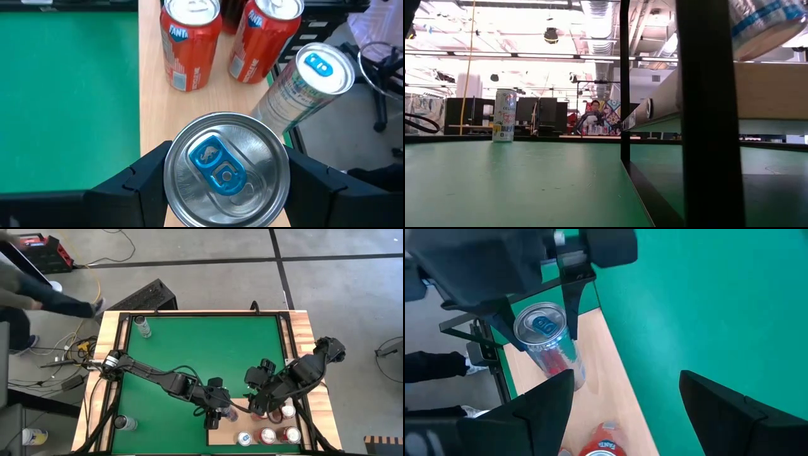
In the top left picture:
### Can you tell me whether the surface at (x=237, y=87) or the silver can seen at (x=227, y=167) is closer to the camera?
The silver can seen at (x=227, y=167) is the nearer one.

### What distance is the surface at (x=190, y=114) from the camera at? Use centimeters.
About 28.7 cm from the camera.

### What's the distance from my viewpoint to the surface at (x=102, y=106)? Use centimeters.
The surface at (x=102, y=106) sits about 32.4 cm away.

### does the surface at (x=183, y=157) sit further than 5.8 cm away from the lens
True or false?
True.

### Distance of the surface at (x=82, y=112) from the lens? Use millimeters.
Maybe 317 mm.

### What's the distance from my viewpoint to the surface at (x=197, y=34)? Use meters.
The depth is 0.196 m.

